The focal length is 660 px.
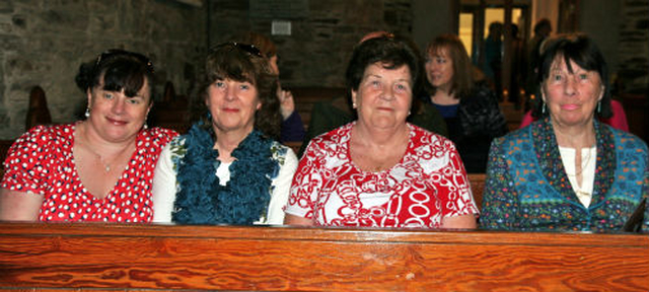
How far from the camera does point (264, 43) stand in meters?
4.29

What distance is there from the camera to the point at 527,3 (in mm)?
12250

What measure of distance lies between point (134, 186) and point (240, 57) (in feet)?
2.03

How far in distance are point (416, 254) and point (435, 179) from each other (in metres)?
0.54

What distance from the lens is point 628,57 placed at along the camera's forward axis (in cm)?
1008

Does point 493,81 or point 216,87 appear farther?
point 493,81

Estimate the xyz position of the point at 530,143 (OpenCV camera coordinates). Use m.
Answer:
(0.77, -0.01, 2.45)

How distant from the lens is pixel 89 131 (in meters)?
2.50

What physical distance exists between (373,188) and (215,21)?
8.31 metres

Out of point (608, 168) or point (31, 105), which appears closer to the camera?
point (608, 168)

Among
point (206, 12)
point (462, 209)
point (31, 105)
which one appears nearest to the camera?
point (462, 209)

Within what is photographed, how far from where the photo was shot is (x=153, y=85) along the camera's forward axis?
2.55 m

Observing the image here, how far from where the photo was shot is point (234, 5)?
32.9ft

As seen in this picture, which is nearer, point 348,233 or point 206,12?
point 348,233

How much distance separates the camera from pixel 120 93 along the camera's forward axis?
245cm

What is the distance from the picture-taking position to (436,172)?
2252mm

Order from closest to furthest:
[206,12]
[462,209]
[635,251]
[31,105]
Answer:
[635,251] → [462,209] → [31,105] → [206,12]

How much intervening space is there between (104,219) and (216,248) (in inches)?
30.8

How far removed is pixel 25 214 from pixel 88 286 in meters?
0.68

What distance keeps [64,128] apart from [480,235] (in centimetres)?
160

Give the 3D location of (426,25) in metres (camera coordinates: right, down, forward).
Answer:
(1.58, -1.87, 10.23)

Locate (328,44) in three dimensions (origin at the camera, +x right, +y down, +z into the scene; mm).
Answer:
(55, -1585, 10242)

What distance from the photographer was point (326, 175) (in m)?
2.30
